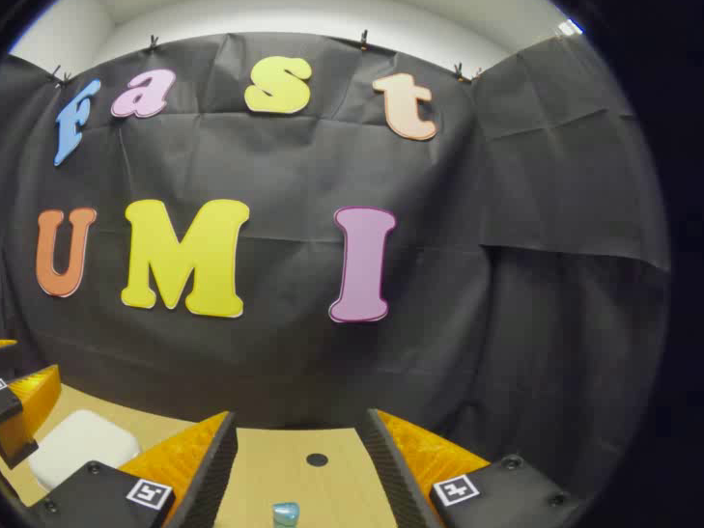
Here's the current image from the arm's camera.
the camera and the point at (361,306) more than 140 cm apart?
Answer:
No.
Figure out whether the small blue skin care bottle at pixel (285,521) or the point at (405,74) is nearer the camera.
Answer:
The small blue skin care bottle at pixel (285,521).
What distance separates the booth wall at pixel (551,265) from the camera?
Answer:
74.4 cm.
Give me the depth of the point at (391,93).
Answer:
81.5 cm.
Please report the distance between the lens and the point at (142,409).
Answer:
63.1 cm.
